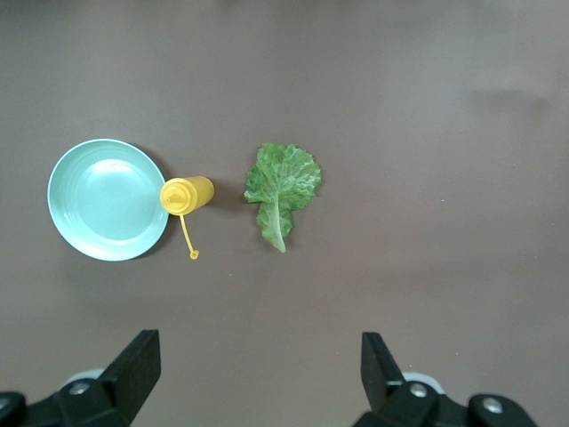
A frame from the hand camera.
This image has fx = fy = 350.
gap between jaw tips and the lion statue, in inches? lion statue not found
